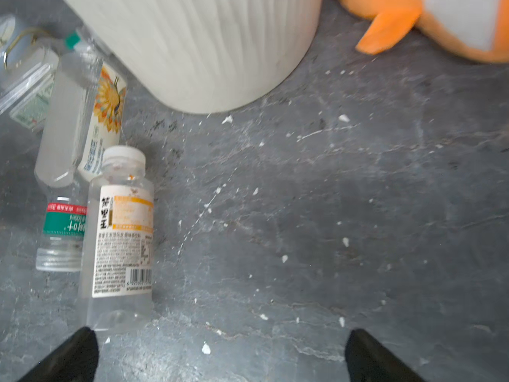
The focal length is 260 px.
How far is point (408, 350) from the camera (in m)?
0.178
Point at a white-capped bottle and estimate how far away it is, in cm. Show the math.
Pixel: (115, 277)
Endpoints: (84, 238), (151, 239)
Size in pixels = sqrt((151 - 84)^2 + (239 - 238)^2) = 67 px
True size: about 5.3 cm
Depth = focal length * true size / size in pixels = 260 * 5.3 / 67 = 20.6 cm
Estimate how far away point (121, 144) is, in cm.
30.2
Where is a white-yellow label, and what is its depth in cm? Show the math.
Pixel: (123, 252)
Endpoints: (96, 241), (151, 242)
Size in pixels = sqrt((151 - 96)^2 + (242 - 241)^2) = 55 px
True size: about 4.3 cm
Depth = focal length * true size / size in pixels = 260 * 4.3 / 55 = 20.3 cm
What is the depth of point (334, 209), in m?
0.216
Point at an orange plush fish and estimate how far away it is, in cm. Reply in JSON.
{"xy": [498, 13], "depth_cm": 15.9}
